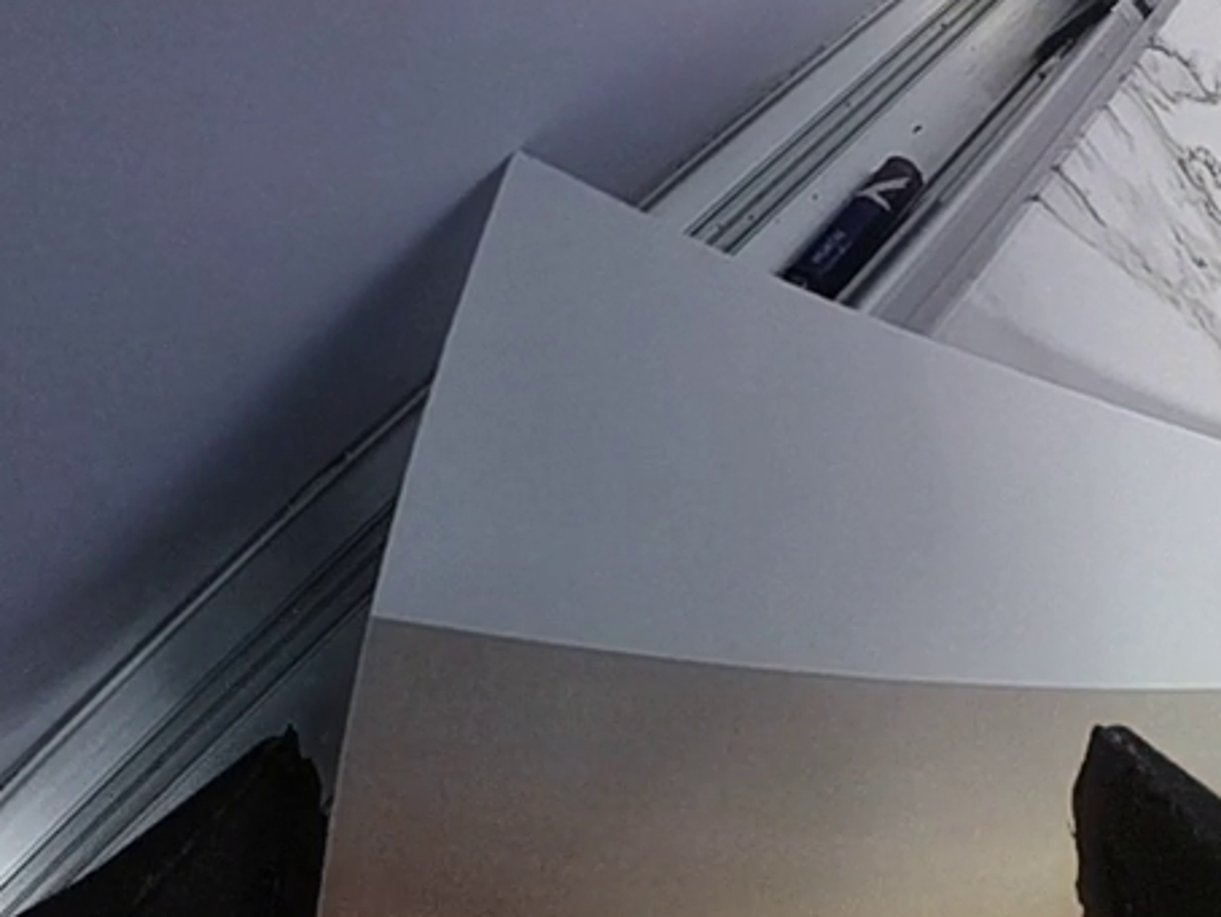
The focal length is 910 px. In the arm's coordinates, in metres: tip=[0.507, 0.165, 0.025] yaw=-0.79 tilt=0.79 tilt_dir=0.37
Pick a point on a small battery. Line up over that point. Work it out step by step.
Small battery: at (864, 224)
Where the gripper would land: (680, 788)
Offset right in the picture ~ 0.063 m
Offset up in the picture ~ 0.099 m
Picture right, in the arm's axes = (cos(yaw), sin(yaw)) = (cos(-0.79), sin(-0.79)) = (0.704, -0.710)
Picture up, in the arm's axes = (-sin(yaw), cos(yaw)) = (0.710, 0.704)
Move = offset right * picture right + offset up * picture up = 0.063 * (0.704, -0.710) + 0.099 * (0.710, 0.704) = (0.115, 0.025) m
Target = tip + move = (0.507, 0.165) + (0.115, 0.025) = (0.622, 0.190) m
Length of the move = sqrt(0.115**2 + 0.025**2) = 0.118 m
Lined up already (within 0.02 m)? 0.118 >= 0.02, so no
